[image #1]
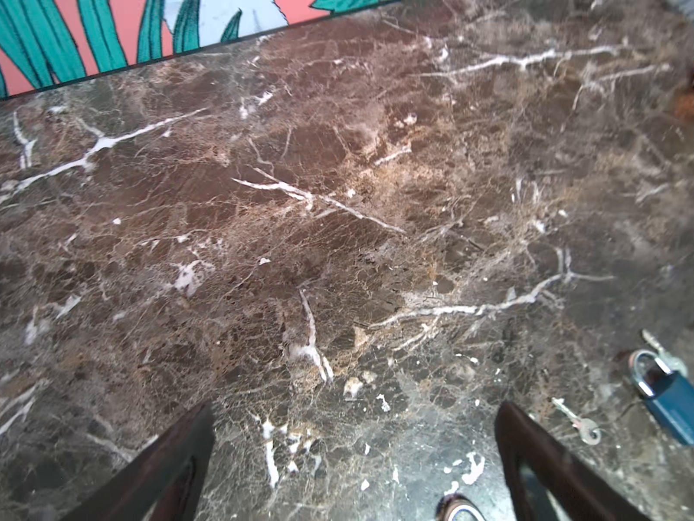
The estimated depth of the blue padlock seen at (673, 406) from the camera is 21.9 cm.
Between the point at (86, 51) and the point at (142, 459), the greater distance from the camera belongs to the point at (86, 51).
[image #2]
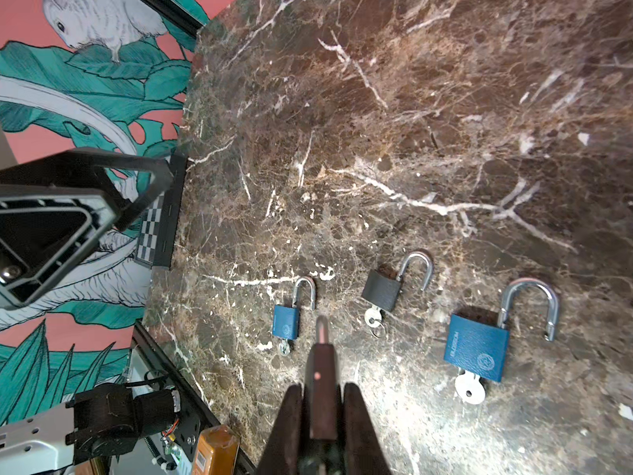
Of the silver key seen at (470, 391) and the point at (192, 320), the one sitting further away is the point at (192, 320).
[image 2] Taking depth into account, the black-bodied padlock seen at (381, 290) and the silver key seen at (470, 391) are 9.6 cm apart.
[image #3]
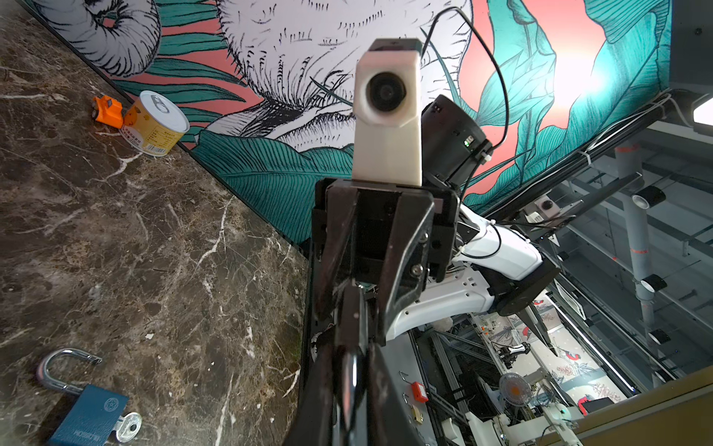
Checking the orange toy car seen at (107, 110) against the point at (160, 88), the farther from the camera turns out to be the point at (160, 88).
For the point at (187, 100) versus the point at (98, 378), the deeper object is the point at (187, 100).
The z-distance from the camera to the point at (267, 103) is 54.3 cm.
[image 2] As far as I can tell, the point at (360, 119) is 30.4 cm from the camera.
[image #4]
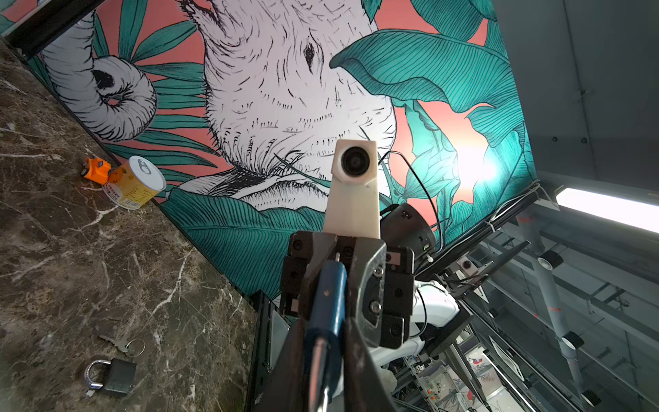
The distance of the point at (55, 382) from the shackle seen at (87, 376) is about 2.3 cm.
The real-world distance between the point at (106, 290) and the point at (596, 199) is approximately 104.2 cm.
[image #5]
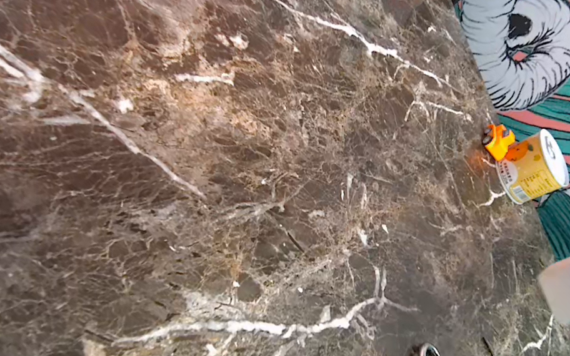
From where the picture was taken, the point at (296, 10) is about 39.0 cm away.
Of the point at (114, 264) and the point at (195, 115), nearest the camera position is the point at (114, 264).
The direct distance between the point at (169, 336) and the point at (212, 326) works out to 2.3 cm.
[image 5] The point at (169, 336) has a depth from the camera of 21.3 cm.
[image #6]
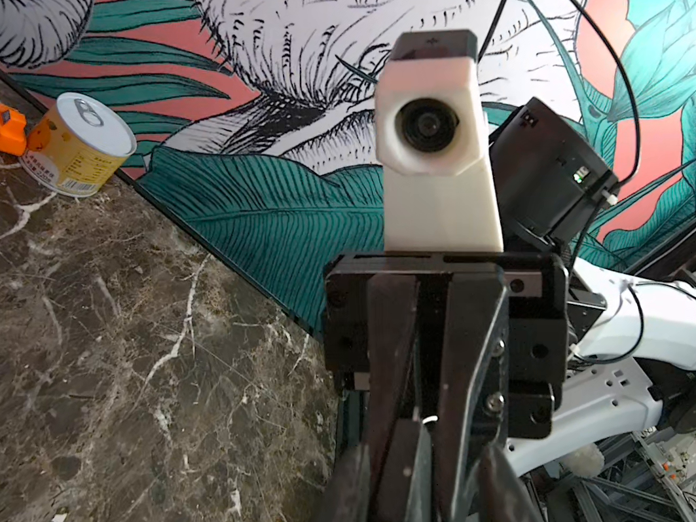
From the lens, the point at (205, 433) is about 43.9 cm away.
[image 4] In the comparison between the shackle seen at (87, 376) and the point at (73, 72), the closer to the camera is the shackle seen at (87, 376).
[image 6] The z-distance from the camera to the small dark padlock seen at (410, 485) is 10.6 cm.
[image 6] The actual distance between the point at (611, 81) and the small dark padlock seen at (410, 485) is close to 63.2 cm.
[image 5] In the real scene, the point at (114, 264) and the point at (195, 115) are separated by 10.2 cm, point to point.
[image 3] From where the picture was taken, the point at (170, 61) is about 49.3 cm away.
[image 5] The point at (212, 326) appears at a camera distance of 22.8 cm.
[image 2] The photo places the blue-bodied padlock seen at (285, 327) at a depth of 31.6 cm.
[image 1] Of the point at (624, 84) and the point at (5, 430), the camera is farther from the point at (624, 84).
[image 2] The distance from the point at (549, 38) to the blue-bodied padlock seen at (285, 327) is 33.7 cm.
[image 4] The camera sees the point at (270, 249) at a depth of 67.4 cm.
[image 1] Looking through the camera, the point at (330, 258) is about 26.0 cm away.
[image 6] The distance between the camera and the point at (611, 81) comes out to 54.7 cm.
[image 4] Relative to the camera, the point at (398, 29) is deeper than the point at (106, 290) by 25.3 cm.
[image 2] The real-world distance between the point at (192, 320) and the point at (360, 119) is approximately 43.5 cm.
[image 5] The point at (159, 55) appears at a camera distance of 28.0 cm.
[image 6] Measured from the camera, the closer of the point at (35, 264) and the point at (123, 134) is the point at (35, 264).
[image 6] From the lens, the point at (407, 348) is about 14.4 cm away.
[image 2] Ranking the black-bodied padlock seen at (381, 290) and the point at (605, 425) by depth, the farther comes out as the black-bodied padlock seen at (381, 290).
